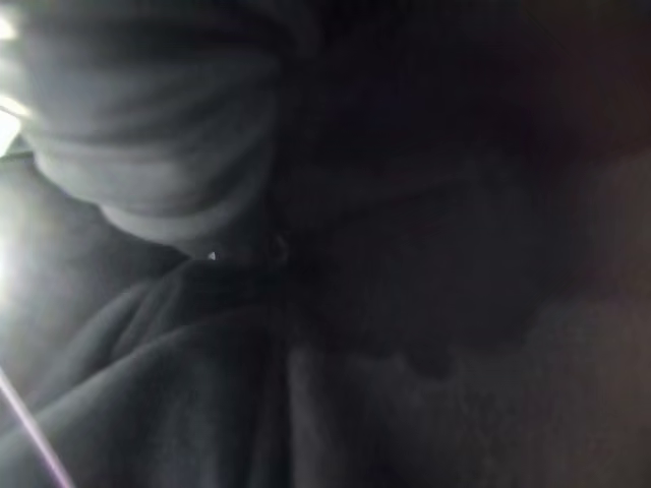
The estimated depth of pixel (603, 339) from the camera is 7.2 cm.
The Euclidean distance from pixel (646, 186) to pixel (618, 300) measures 2.9 cm.
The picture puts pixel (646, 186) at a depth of 7.6 cm.
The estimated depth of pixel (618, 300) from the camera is 7.3 cm.
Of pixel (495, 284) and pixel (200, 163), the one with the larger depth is pixel (495, 284).
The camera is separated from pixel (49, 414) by 7.0 cm.
